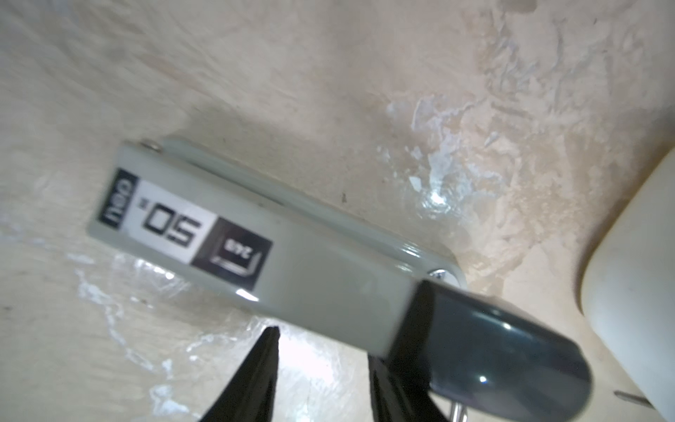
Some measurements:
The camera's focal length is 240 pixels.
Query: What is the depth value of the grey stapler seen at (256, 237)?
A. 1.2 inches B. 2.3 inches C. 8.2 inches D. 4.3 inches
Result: B
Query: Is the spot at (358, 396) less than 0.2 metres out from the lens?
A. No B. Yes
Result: B
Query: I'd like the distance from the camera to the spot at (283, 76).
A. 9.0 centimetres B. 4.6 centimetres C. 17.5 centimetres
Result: A
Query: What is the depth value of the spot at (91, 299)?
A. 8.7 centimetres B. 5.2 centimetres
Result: A
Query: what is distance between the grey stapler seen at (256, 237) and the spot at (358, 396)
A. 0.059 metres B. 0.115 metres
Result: B
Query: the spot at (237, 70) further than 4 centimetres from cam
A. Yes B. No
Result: A
